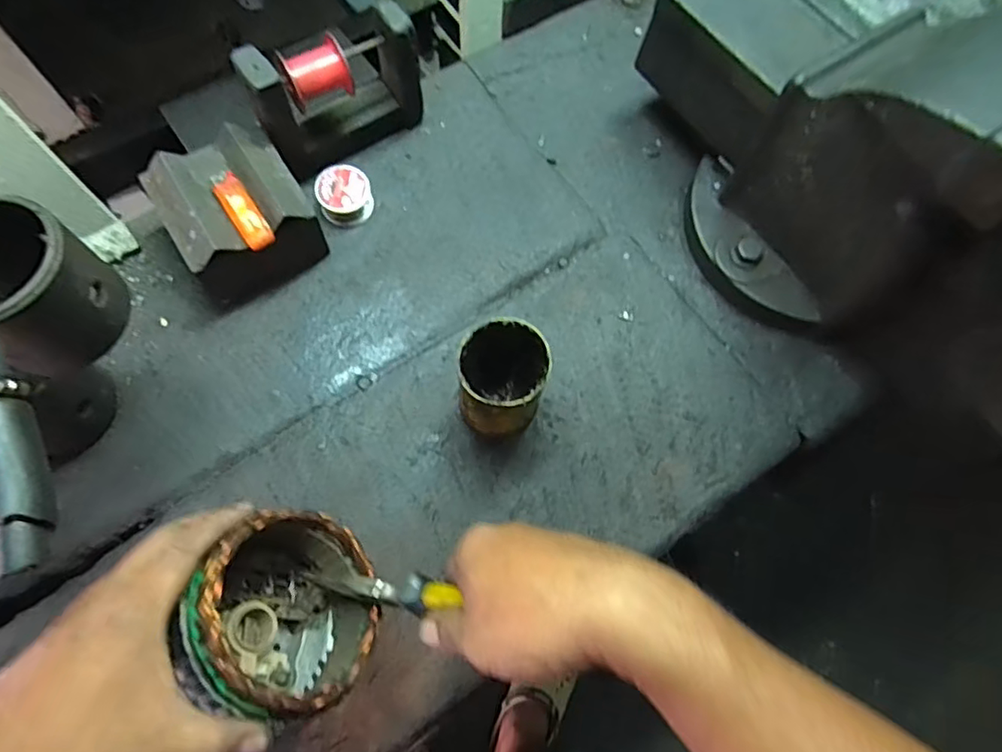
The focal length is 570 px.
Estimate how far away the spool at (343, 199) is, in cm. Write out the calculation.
Opposite edges: (343, 164), (343, 227)
Actual size ≈ 6.7 cm
Apparent size = 227 − 164 = 63 px
Distance = focal length × actual size ÷ apparent size = 570 × 6.7 ÷ 63 = 60.6 cm
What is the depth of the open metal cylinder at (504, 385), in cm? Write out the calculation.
Opposite edges: (504, 317), (504, 438)
Actual size ≈ 10.6 cm
Apparent size = 438 − 317 = 121 px
Distance = focal length × actual size ÷ apparent size = 570 × 10.6 ÷ 121 = 49.9 cm
